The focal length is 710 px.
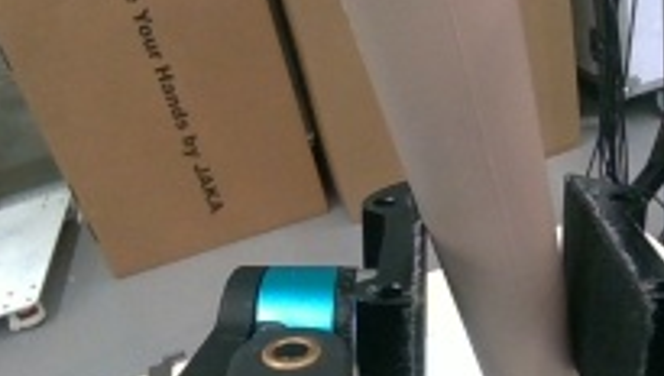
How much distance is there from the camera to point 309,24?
1.75 metres

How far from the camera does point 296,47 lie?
1782mm

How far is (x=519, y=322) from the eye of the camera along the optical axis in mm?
95

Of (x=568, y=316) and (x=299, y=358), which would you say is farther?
(x=568, y=316)

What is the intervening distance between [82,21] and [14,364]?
83.5cm

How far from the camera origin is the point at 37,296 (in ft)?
6.26

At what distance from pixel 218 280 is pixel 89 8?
723mm

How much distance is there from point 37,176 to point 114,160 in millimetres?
967

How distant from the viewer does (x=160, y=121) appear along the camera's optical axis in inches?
73.11

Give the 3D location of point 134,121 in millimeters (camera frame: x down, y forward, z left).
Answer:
(-164, 1847, 485)

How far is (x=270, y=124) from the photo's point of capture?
1917 millimetres

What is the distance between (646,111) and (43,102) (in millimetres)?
1633

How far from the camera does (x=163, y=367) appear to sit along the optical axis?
628 millimetres

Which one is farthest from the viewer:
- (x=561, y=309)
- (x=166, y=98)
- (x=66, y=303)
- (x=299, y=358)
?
(x=66, y=303)

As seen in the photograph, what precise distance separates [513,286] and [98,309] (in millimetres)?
1937

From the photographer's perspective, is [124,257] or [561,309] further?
[124,257]

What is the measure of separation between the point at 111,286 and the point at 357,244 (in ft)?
2.24

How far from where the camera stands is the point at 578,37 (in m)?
2.05

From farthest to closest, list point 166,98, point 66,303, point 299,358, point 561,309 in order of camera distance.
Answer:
point 66,303 → point 166,98 → point 561,309 → point 299,358

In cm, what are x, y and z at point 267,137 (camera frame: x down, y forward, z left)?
(-13.3, 193.0, 16.5)

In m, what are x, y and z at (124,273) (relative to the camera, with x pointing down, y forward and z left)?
(0.238, 2.018, 0.561)

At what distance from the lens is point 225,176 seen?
1.95m
